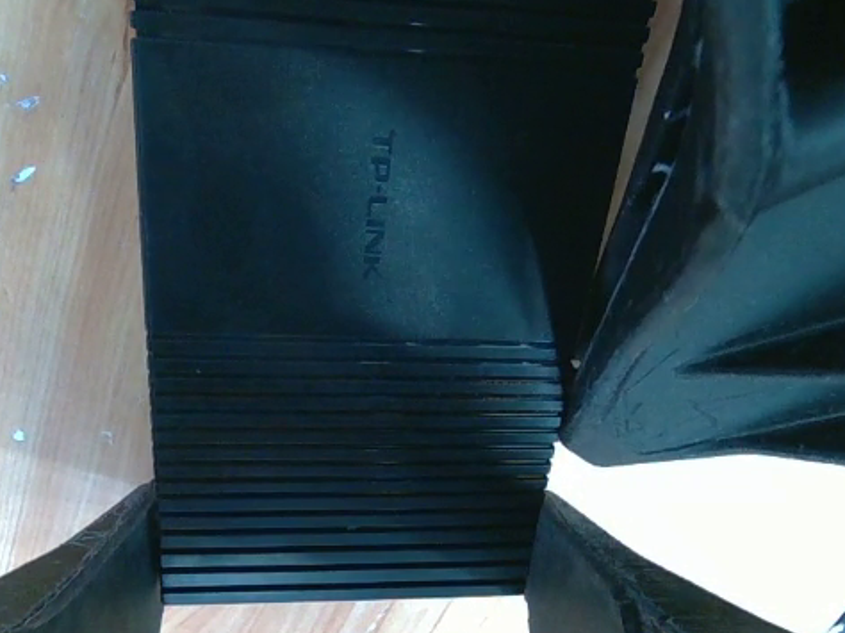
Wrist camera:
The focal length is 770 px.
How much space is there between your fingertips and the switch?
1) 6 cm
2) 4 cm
1)
